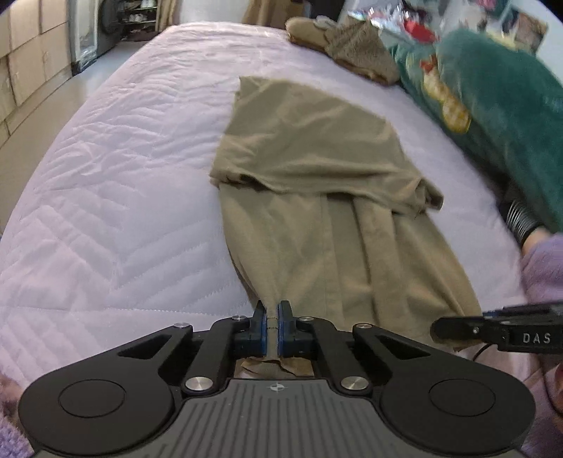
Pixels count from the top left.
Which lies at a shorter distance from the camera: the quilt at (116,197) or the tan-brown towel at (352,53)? the quilt
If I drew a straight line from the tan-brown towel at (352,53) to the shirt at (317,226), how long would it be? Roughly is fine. roughly 65 cm
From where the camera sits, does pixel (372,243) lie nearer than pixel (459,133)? yes
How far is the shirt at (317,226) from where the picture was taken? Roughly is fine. roughly 23 cm
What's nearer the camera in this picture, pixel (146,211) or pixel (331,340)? pixel (331,340)
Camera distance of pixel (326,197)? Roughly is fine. roughly 25 cm
